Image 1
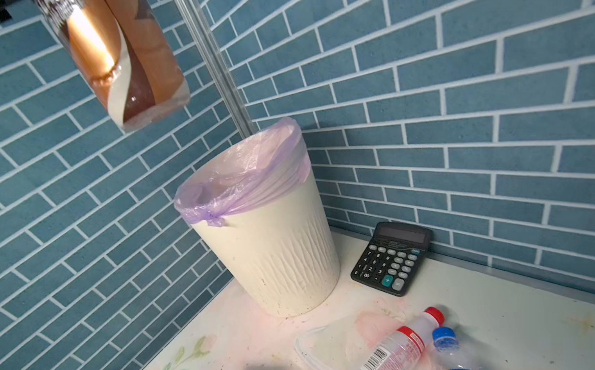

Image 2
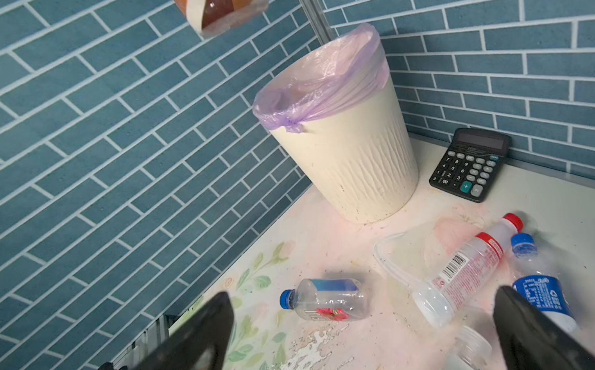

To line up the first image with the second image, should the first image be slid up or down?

up

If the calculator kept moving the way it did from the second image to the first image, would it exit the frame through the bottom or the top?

the bottom

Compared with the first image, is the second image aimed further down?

yes

